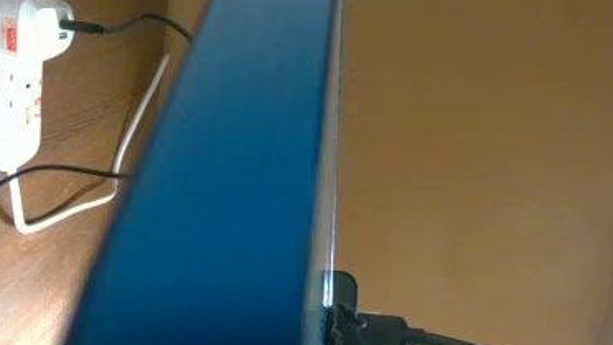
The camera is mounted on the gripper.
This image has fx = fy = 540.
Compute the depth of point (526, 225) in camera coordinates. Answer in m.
Around 0.800 m
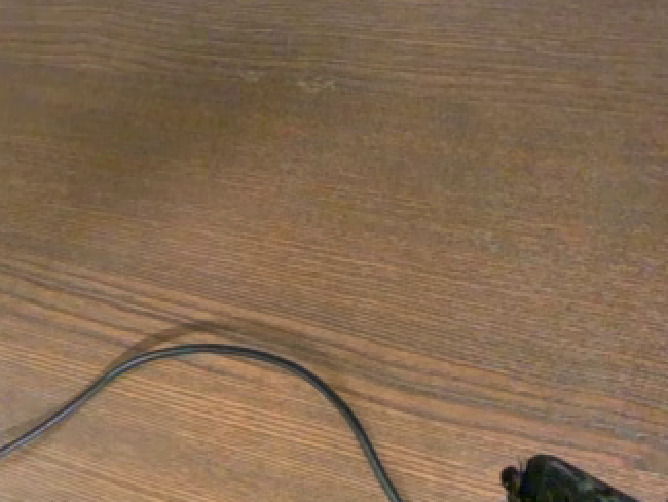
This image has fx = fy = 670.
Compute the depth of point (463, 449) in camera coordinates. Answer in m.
Around 0.329 m
